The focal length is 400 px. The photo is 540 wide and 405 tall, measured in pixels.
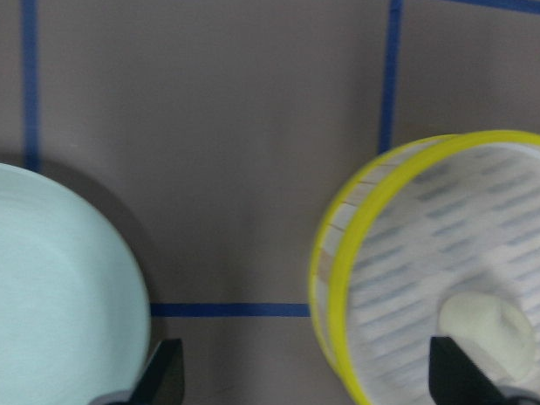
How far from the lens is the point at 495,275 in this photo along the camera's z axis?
11.18 inches

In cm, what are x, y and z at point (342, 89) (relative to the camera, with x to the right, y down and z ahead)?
(5.2, -8.1, 28.7)

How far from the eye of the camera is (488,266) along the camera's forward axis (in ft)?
0.93

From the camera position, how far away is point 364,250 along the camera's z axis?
269mm

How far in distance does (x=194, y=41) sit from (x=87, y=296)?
18.7 cm

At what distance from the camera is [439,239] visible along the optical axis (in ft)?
0.91

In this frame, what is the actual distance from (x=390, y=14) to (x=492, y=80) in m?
0.09

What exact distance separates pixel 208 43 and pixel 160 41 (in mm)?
31

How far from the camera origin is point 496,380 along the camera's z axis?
0.26m

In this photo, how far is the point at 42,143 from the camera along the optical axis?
26.5cm

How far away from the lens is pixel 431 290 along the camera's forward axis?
279 mm

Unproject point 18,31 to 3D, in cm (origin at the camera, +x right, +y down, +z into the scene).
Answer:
(-16.0, -10.9, 25.6)

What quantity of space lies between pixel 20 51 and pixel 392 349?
0.31 m

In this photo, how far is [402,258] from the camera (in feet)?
0.90

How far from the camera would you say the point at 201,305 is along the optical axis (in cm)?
29.1

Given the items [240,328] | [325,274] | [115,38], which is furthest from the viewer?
[240,328]

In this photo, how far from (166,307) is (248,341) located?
0.07 metres

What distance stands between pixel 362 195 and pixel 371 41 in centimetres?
11.3

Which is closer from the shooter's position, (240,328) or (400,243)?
(400,243)

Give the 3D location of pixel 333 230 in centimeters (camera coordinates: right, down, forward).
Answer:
(4.2, 1.9, 26.6)

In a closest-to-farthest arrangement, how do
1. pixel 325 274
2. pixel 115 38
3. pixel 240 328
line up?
pixel 325 274 → pixel 115 38 → pixel 240 328

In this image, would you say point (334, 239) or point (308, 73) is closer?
point (334, 239)

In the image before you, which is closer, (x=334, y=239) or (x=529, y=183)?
(x=334, y=239)
